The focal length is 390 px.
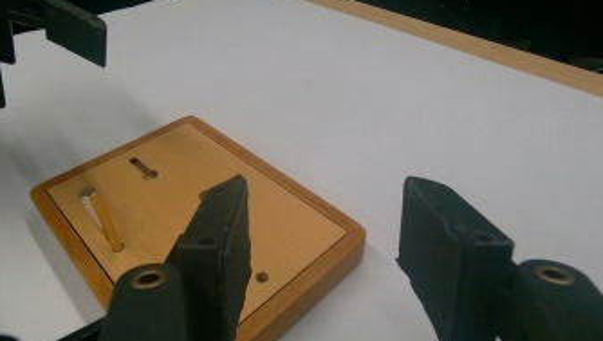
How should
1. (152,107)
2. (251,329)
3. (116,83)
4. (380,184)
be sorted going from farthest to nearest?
1. (116,83)
2. (152,107)
3. (380,184)
4. (251,329)

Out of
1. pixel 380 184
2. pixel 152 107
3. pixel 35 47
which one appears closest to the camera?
pixel 380 184

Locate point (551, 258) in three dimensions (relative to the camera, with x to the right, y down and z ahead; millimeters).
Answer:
(139, 49, 219)

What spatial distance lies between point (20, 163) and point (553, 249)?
360 millimetres

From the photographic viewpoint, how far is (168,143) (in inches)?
10.67

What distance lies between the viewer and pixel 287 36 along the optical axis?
462mm

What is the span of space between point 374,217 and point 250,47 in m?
0.28

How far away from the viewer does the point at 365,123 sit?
32.3 cm

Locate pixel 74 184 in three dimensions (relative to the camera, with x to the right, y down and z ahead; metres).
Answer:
(-0.141, 0.009, 0.239)

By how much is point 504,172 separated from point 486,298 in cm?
23.0

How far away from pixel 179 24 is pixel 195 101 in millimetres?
198

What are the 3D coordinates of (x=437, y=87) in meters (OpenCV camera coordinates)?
(0.125, -0.076, 0.365)

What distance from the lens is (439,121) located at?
323mm

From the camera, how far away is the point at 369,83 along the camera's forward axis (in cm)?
37.3

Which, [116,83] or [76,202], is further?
[116,83]

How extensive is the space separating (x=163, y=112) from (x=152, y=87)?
0.162ft

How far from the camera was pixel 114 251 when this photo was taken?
0.20 m

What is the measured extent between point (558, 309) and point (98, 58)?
0.766 ft

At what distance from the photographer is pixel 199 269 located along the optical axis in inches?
2.73

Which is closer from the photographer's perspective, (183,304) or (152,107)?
(183,304)

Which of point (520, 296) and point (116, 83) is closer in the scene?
point (520, 296)

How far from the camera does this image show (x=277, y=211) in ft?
0.72

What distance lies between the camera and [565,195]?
25.6cm
